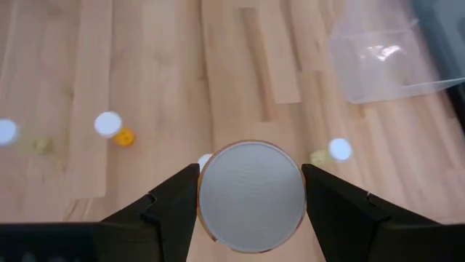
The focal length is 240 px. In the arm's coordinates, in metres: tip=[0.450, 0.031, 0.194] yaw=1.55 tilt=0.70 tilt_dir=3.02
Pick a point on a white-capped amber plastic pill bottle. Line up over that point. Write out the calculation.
White-capped amber plastic pill bottle: pixel (250, 196)
Going straight down, the gripper lands at: (254, 173)
Gap right in the picture ≈ -0.004 m
Gap up in the picture ≈ -0.010 m
Picture right, in the arm's axes = (cos(yaw), sin(yaw)) = (cos(1.55), sin(1.55)) = (0.021, 1.000)
Picture up, in the arm's axes = (-sin(yaw), cos(yaw)) = (-1.000, 0.021)
Move = gap right × picture right + gap up × picture up = -0.004 × (0.021, 1.000) + (-0.010) × (-1.000, 0.021) = (0.010, -0.004) m
Goal = tip + move = (0.450, 0.031) + (0.010, -0.004) = (0.460, 0.027) m
Length of the move = √(0.010² + (-0.004)²) = 0.011 m
Lined up to begin with (within 0.02 m)? 0.011 < 0.02, so yes
